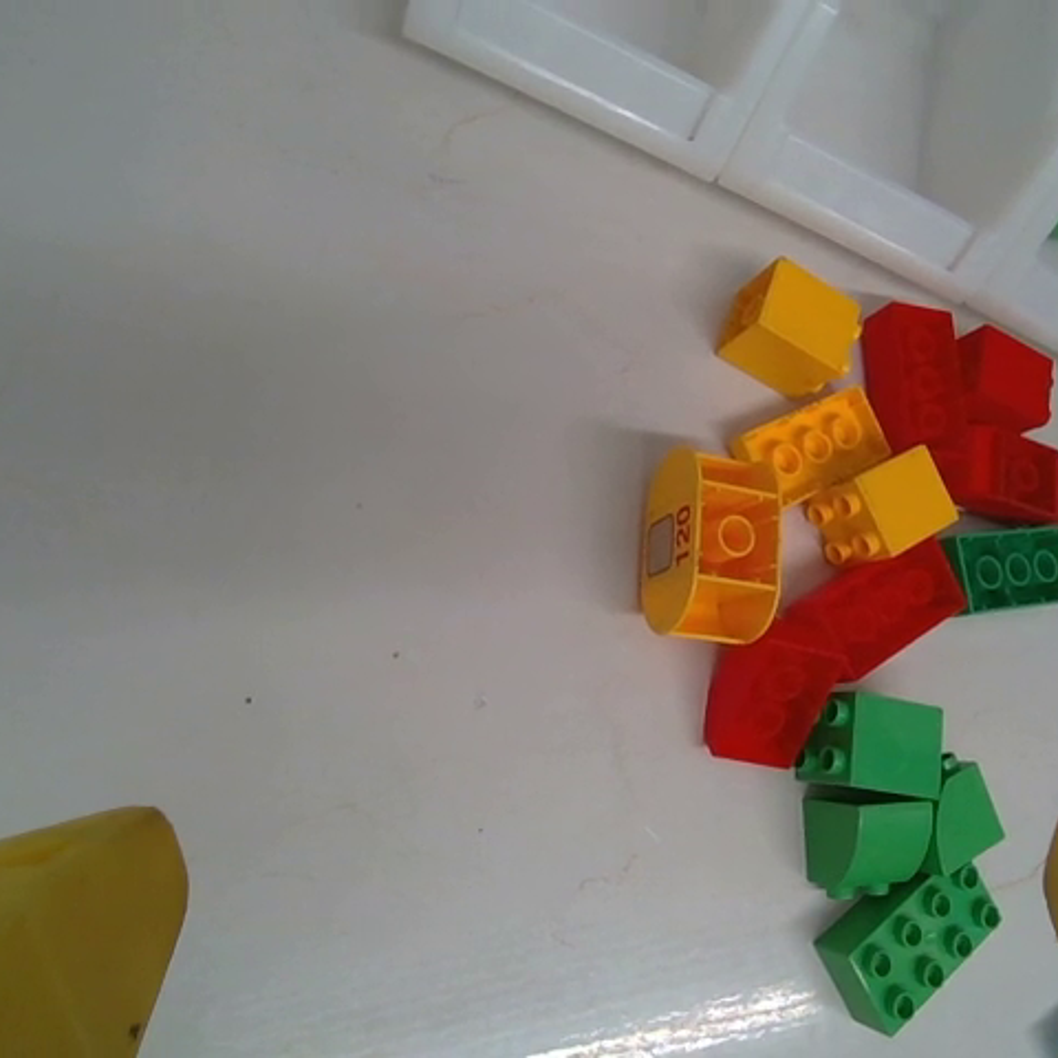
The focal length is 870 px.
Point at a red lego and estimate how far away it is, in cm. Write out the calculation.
Location: (1006, 373)
Edge pixels: (1006, 333), (1006, 428)
Size in the image = 428 - 333 = 95 px
Physical size ~ 3.9 cm
Distance from the camera = focal length * physical size / size in the image = 870 * 3.9 / 95 = 35.7 cm
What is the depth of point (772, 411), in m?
0.34
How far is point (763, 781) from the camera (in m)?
0.31
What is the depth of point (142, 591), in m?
0.24
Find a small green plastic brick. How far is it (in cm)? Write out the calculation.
Location: (898, 946)
Edge pixels: (844, 998), (973, 868)
Size in the image = sqrt((973 - 844)**2 + (998 - 868)**2) = 183 px
Physical size ~ 6.5 cm
Distance from the camera = focal length * physical size / size in the image = 870 * 6.5 / 183 = 30.9 cm
